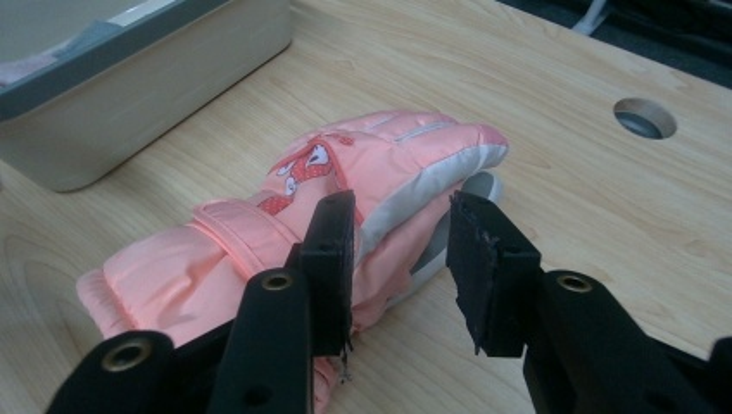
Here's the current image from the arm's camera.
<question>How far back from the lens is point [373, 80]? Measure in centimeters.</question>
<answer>~33.8 cm</answer>
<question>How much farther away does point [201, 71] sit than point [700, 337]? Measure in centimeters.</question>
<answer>~7.3 cm</answer>
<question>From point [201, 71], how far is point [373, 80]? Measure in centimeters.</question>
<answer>~14.4 cm</answer>
